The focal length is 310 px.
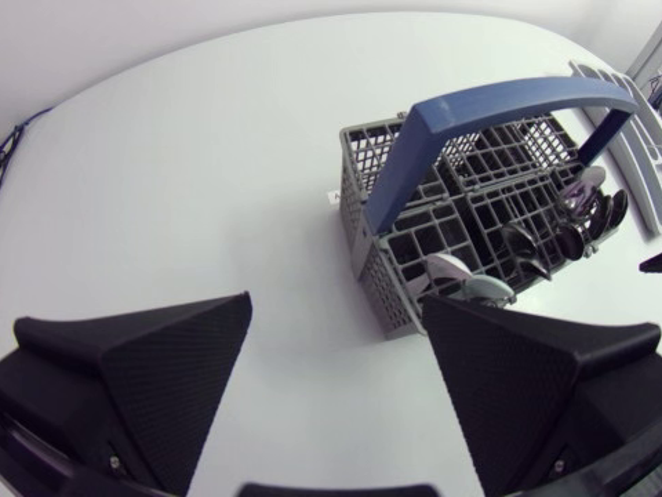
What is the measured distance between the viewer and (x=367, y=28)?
44.2cm

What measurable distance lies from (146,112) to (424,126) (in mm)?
431

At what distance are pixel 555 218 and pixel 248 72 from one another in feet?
1.398

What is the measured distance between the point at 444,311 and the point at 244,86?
41.0 centimetres

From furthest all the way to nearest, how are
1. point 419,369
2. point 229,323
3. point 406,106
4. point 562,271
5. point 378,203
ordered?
point 406,106
point 562,271
point 419,369
point 378,203
point 229,323

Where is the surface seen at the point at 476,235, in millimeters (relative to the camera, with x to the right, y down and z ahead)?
(95, -7, 188)

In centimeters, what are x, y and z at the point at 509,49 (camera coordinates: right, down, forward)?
(35.6, -38.9, 45.1)

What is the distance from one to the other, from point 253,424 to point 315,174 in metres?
0.263

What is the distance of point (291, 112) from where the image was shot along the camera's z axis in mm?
366

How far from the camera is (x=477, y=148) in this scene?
0.715 ft

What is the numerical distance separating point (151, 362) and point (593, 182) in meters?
0.275

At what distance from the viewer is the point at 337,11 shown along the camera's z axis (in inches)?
18.11

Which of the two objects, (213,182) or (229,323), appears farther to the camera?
(213,182)

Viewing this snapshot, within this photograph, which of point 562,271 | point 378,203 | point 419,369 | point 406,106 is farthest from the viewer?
point 406,106

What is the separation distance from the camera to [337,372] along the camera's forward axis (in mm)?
267

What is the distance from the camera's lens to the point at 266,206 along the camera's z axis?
0.321 m

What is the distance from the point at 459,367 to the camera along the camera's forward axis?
0.082 meters

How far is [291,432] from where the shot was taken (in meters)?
0.247

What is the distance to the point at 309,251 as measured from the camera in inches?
12.00

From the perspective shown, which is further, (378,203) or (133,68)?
(133,68)

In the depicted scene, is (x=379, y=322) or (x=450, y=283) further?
(x=379, y=322)

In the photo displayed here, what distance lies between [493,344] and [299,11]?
59.3 centimetres

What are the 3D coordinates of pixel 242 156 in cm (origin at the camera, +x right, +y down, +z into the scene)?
(-10.4, -10.5, 34.1)
